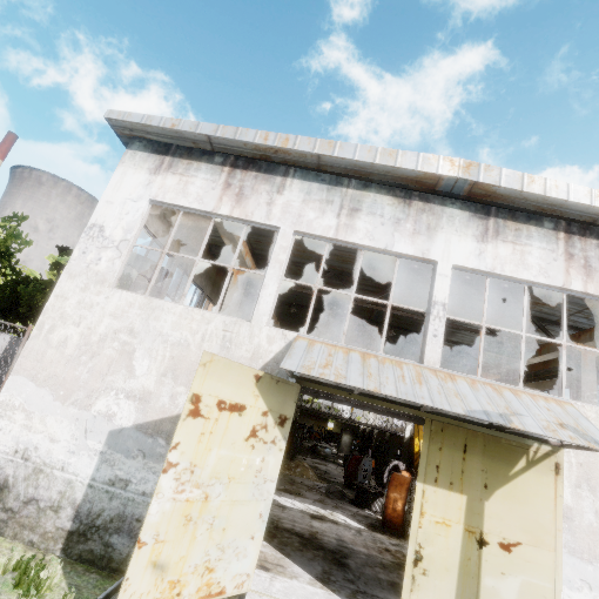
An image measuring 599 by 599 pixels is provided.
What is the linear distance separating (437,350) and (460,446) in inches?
79.9

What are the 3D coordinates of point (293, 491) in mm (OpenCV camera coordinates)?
(-271, 8687, 17800)

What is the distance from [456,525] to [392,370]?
3186 millimetres

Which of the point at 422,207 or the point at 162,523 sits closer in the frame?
the point at 162,523

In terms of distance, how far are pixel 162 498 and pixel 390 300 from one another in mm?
6169

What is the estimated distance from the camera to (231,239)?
1188 cm

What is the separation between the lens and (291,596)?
307 inches

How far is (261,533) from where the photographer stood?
7.67 metres

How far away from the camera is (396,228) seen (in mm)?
9592

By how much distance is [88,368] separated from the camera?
29.2 feet

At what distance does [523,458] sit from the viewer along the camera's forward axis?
311 inches

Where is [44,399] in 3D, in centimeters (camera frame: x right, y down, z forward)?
(-572, 221, 875)

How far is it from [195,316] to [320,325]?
19.5 m

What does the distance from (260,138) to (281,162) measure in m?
0.90

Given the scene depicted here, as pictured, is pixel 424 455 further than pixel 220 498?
Yes

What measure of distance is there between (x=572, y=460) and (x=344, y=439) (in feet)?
65.0

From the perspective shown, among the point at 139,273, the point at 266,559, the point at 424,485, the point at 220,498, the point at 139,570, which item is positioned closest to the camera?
the point at 139,570

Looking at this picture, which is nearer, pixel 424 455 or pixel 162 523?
pixel 162 523

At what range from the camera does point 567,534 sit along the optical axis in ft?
24.6

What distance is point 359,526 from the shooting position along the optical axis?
14631 mm

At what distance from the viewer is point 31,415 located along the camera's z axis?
8.66 m

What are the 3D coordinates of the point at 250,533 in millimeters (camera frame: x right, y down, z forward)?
(-913, 4404, 7459)

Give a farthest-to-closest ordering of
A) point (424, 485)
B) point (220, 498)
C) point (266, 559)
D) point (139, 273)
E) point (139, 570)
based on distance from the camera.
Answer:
point (139, 273) → point (266, 559) → point (424, 485) → point (220, 498) → point (139, 570)
